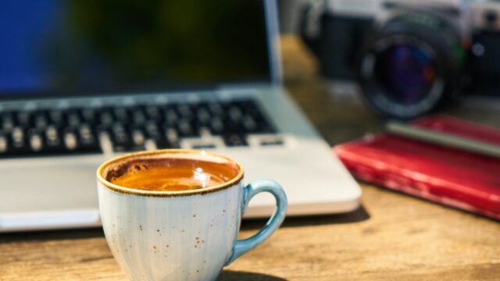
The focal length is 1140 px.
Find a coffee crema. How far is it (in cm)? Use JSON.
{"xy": [170, 174], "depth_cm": 64.6}
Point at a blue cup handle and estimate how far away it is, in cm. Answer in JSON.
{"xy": [270, 222], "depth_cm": 65.3}
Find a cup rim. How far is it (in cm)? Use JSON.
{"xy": [166, 193], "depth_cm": 59.8}
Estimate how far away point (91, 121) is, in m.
0.870
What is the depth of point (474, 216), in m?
0.786
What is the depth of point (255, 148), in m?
0.839
